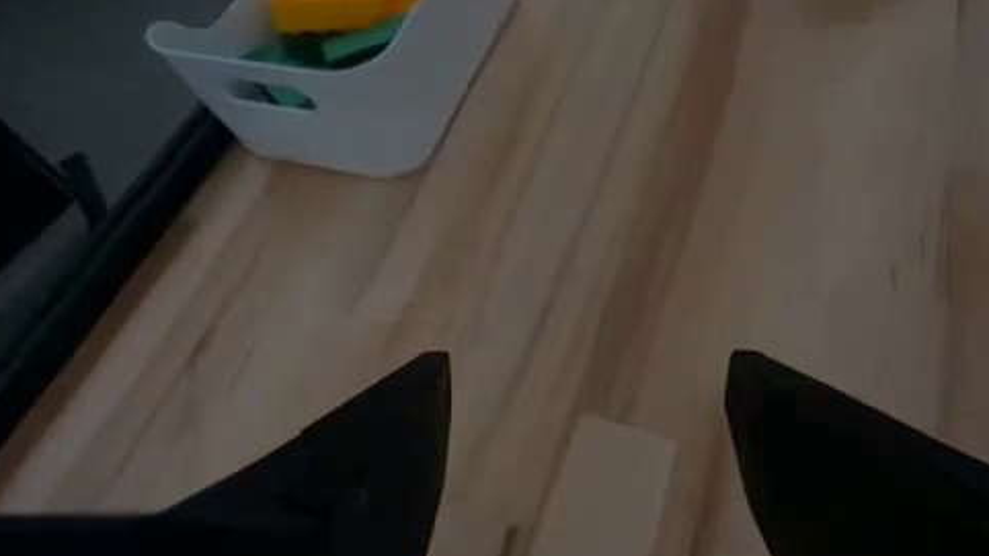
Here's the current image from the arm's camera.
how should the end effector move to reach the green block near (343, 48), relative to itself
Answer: Left: 12.2 cm, up: 4.7 cm and forward: 30.1 cm.
